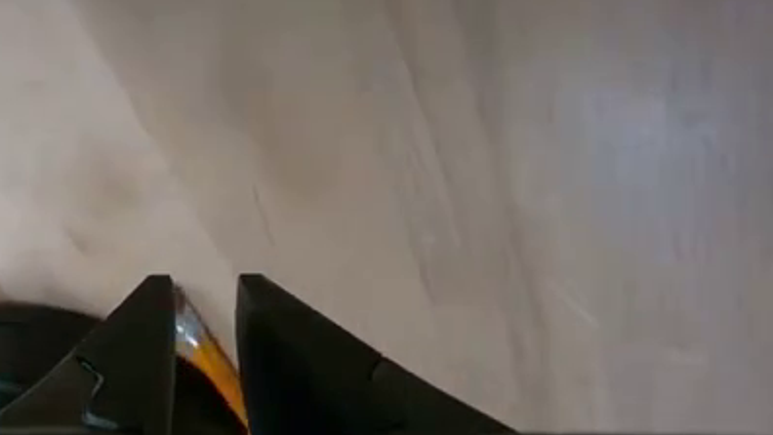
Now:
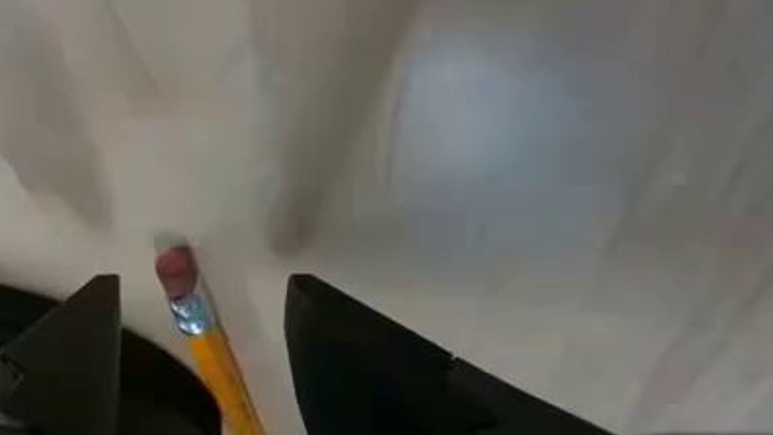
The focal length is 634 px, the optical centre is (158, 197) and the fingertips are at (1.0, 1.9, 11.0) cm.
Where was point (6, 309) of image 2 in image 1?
[79, 327]
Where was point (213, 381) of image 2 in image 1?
[224, 392]
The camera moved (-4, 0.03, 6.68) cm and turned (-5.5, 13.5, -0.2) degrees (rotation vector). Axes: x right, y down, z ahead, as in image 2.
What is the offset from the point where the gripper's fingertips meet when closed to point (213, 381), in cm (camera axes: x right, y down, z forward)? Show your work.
In image 1: (224, 392)
Lens distortion: small
Without the rotation = (224, 392) rotated by (5.5, -13.5, 0.2) degrees = (73, 327)
Parallax in x = 73 − 213 = -140 px
Pixels from centre = 73 − 158 = -85 px
Depth = (focal length × move right − pixels from centre × move ahead) / parallax = (634 × (-4) − (-85) × 6.68) / (-140) = (-2536 − (-567.8)) / (-140) = -1968.2 / (-140) = 14.1 cm
Right of the camera = (x − centre x) × depth / focal length = (213 − 158) × 14.1 / 634 = 1.2 cm
Down from the camera = (y − centre y) × depth / focal length = (381 − 197) × 14.1 / 634 = 4.1 cm
From the fingertips = (right, down, depth) − fingertips = (1.2, 4.1, 14.1) − (1.0, 1.9, 11.0) = (0.2, 2.2, 3.1) cm
Between the fingers? no
